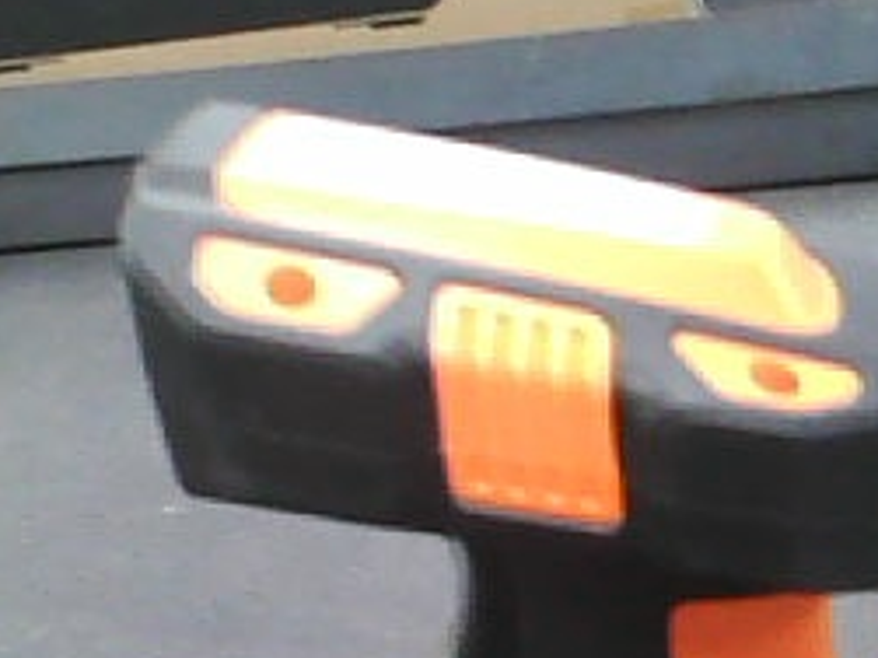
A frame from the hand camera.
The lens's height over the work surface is 9.6 inches.
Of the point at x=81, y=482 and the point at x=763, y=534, the point at x=763, y=534 is higher.
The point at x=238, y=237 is 7.1 inches above the work surface.
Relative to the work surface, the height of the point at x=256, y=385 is 6.6 inches.
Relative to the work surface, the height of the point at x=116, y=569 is 0.0 inches.
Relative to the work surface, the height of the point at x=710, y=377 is 6.3 inches.
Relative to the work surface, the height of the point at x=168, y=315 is 6.9 inches.
